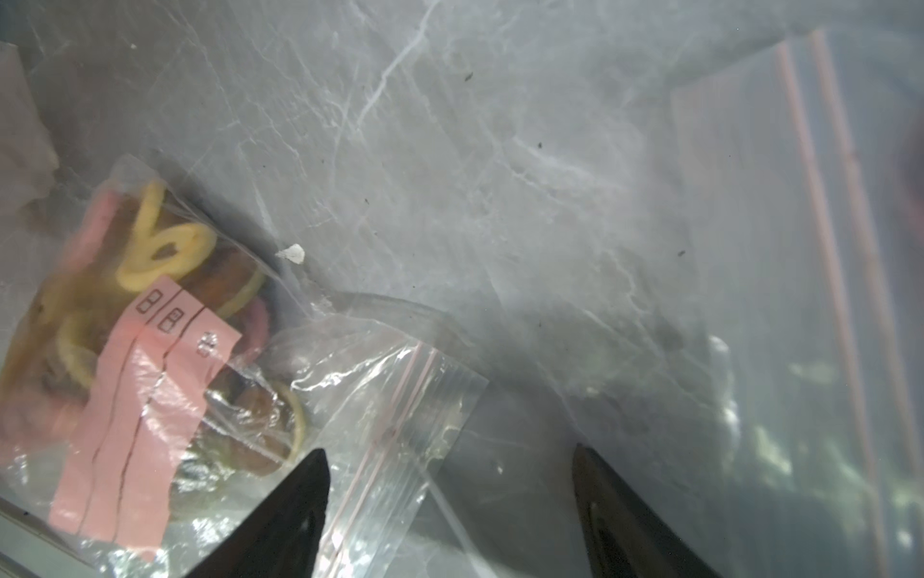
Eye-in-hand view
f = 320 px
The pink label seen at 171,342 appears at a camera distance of 10 cm.
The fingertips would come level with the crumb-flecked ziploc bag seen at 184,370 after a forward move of 1 cm.
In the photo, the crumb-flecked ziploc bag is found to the left of the gripper.
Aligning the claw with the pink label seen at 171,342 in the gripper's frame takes 8 cm to the left and 3 cm up.
